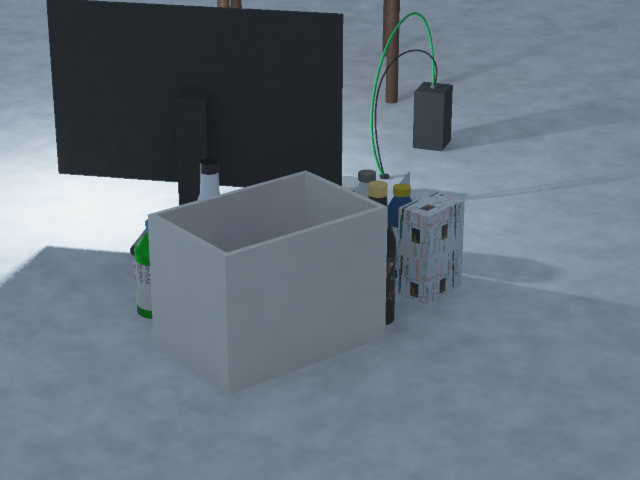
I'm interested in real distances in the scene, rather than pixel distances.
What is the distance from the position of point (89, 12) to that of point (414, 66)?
1.31m

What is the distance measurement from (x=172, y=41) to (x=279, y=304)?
59.6 cm

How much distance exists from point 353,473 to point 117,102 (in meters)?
0.93

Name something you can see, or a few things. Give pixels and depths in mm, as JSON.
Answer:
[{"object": "monitor", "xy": [195, 92], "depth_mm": 2615}]

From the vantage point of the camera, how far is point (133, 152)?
8.800ft

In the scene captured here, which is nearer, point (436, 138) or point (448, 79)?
point (436, 138)

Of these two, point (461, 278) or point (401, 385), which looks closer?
point (401, 385)

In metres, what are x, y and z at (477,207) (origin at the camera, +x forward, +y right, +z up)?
(2.891, 0.299, 0.062)

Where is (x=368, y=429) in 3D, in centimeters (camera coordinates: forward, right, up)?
(212.5, 6.8, -26.4)

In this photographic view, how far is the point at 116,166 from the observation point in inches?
106.27

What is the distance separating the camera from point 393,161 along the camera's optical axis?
10.246 feet

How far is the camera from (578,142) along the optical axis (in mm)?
3232

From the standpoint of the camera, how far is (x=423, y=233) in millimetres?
2456

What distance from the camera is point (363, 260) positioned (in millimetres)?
2304

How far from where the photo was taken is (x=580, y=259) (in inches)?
104.98

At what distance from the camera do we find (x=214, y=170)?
2.44m

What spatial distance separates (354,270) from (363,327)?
0.340 ft

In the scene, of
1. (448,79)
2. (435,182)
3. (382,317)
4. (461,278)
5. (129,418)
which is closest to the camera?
(129,418)
